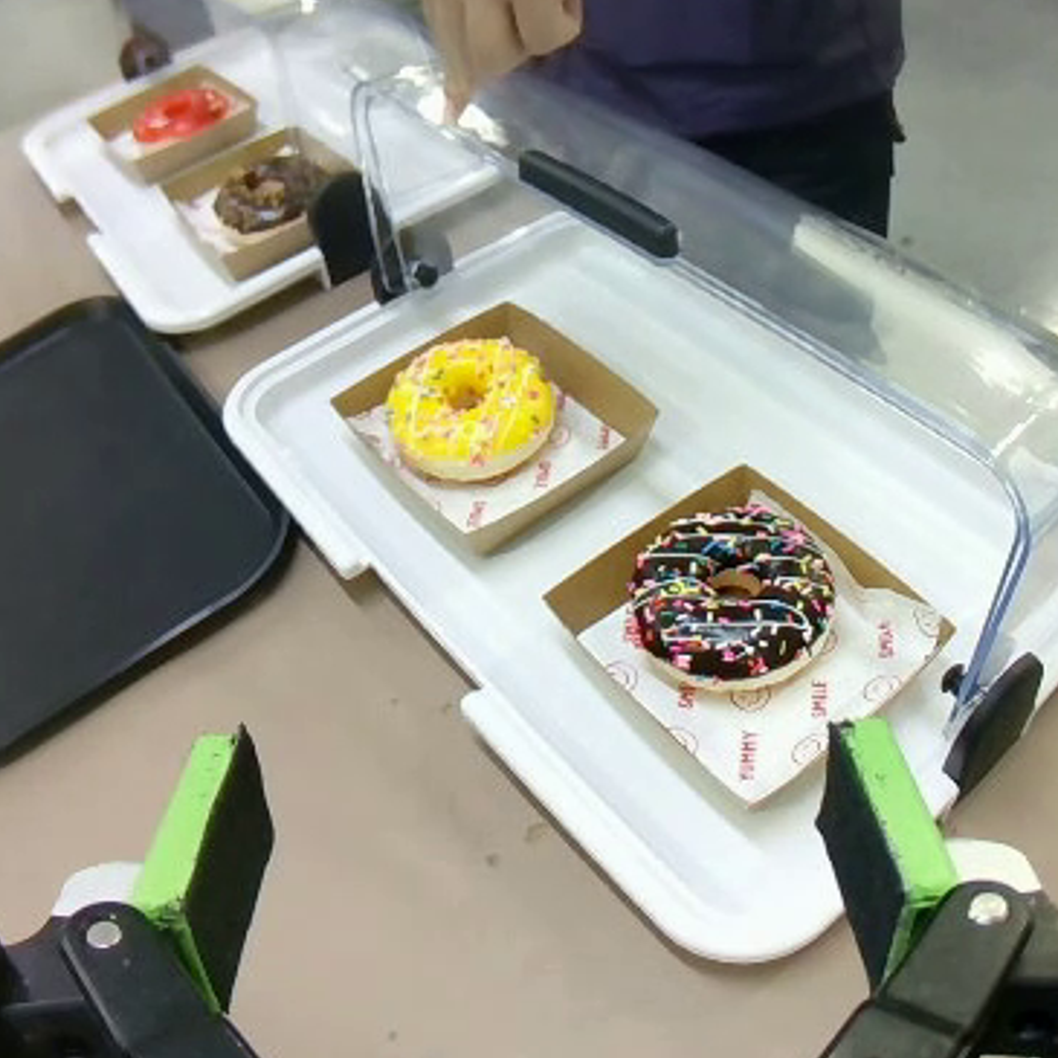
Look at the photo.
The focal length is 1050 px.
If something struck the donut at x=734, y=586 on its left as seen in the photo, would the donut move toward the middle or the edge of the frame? the edge
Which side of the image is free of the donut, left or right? left
